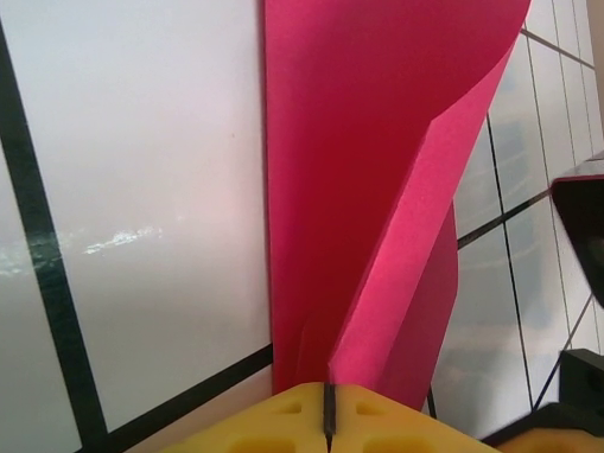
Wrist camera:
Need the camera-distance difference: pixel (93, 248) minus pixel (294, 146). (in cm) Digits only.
-3
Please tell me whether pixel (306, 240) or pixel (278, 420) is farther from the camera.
pixel (306, 240)
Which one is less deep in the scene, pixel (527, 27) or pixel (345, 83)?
pixel (345, 83)
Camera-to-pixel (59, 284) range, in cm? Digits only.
7
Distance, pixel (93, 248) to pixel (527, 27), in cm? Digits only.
31
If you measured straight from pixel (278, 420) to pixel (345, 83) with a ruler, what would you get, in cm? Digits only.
8
